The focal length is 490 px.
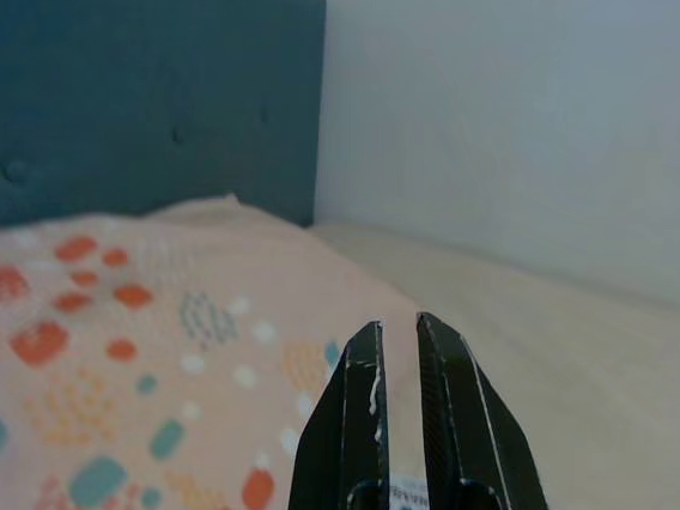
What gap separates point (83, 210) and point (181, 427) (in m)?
0.290

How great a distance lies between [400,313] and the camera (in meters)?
0.619

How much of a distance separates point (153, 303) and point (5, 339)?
0.108 metres

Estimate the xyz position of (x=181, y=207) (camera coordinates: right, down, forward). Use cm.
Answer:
(-20.4, -6.1, 63.7)

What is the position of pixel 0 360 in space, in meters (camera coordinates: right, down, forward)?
(-0.229, 0.072, 0.338)

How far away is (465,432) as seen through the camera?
74 mm

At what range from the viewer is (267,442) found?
0.382m

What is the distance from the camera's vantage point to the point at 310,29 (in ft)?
2.848

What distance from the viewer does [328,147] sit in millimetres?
1009

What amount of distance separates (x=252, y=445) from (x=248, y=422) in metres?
0.019

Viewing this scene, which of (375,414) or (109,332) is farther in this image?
(109,332)

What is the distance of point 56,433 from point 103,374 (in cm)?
5.1

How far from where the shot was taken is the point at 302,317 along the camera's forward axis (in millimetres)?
490

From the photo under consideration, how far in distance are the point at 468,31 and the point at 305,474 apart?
910 mm

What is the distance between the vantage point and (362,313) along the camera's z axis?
1.797 ft

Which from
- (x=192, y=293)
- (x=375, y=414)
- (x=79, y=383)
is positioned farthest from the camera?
(x=192, y=293)

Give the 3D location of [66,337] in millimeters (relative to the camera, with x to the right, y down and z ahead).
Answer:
(-202, 61, 368)

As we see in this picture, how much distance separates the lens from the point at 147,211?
24.23 inches

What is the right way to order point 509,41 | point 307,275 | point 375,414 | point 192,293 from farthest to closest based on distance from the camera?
point 509,41, point 307,275, point 192,293, point 375,414

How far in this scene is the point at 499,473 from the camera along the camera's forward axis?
0.068 metres

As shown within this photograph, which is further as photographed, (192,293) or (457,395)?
(192,293)

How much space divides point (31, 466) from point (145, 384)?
83 millimetres

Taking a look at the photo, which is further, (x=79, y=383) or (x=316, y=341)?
(x=316, y=341)
